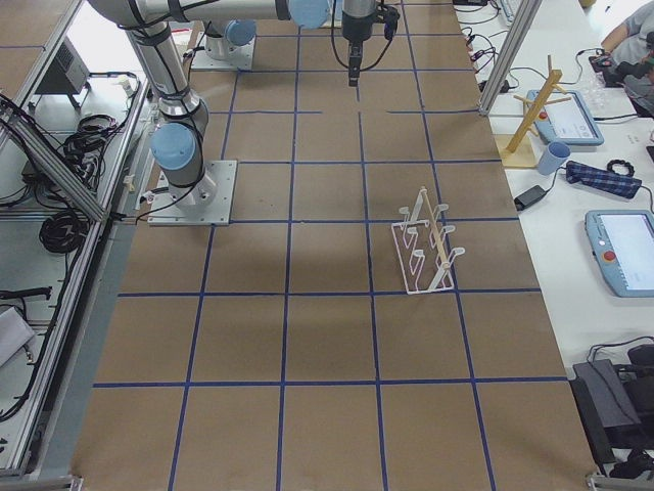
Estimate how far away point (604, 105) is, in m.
1.528
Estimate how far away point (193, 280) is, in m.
1.086
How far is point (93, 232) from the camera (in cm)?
192.9
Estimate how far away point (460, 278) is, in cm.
107.9
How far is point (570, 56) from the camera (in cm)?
169.9
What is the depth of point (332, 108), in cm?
142.5
